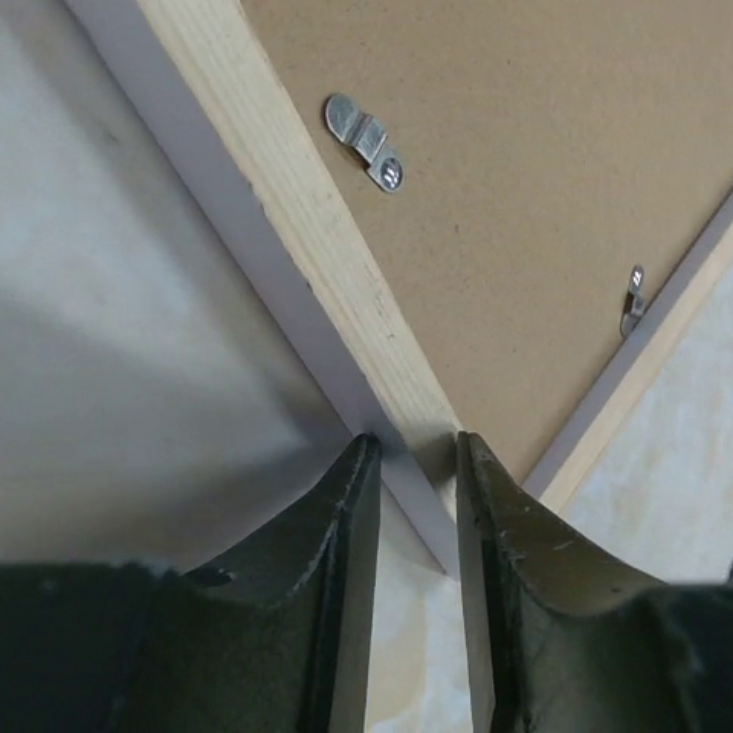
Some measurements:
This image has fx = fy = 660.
The small metal clip at [634, 304], left of the hand or right of it? -> right
In the direction the gripper is pointing, how far off is the small metal clip at [634, 304]? Measure in meters. Leave out the unit. -> 0.09
